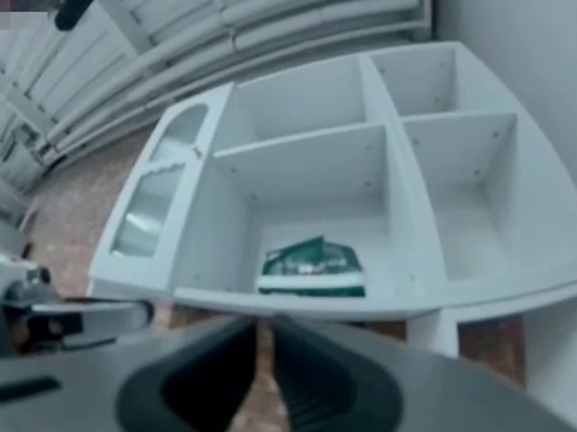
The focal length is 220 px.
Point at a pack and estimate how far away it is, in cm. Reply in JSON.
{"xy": [312, 266], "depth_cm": 31.9}
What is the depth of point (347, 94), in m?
0.623
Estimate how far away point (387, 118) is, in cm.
37.7
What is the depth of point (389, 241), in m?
0.480
